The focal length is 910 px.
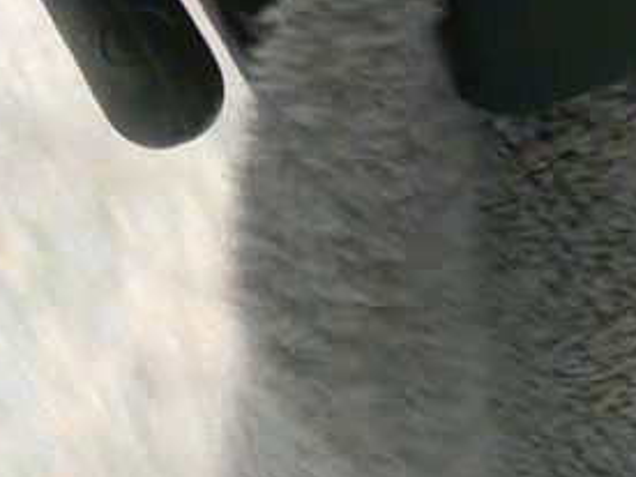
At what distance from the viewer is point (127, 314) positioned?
611 millimetres

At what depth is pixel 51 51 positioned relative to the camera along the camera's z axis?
1.933 feet

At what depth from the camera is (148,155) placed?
24.00 inches

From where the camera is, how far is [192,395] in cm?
62.4

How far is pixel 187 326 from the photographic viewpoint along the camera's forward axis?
0.622 meters
